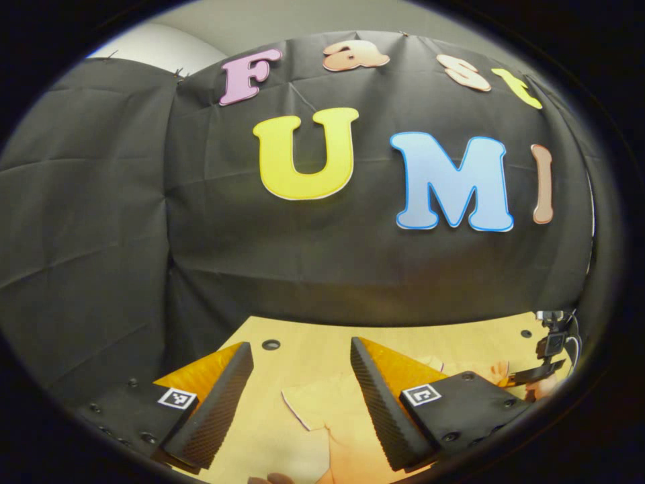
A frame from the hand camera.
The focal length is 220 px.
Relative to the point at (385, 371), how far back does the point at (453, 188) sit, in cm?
45.8 cm

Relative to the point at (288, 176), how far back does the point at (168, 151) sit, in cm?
10.7 cm

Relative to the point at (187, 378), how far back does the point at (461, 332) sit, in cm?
49.2 cm

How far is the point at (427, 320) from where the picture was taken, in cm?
64.4 cm

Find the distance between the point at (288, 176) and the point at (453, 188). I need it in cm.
54.3 cm

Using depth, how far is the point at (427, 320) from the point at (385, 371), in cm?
68.3 cm

